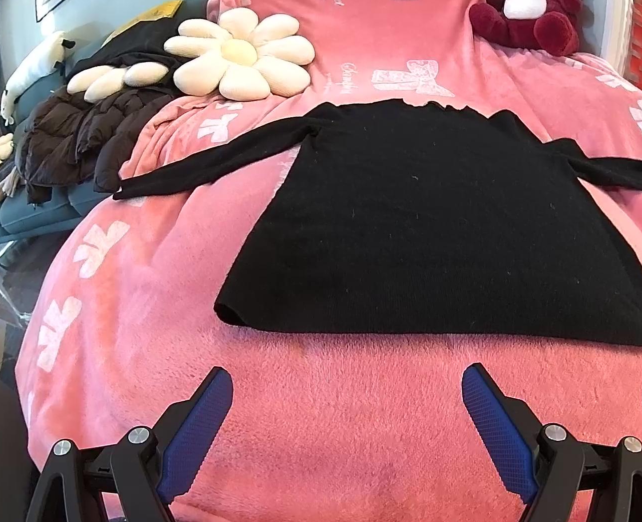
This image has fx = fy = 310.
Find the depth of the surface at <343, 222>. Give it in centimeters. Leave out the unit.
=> 26.9
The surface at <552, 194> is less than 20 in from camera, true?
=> yes
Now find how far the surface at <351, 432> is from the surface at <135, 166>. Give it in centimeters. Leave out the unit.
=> 75.2
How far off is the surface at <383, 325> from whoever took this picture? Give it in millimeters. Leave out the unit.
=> 194
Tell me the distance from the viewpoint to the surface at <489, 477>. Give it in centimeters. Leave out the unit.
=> 12.6
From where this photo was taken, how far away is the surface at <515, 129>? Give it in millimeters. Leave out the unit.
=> 436
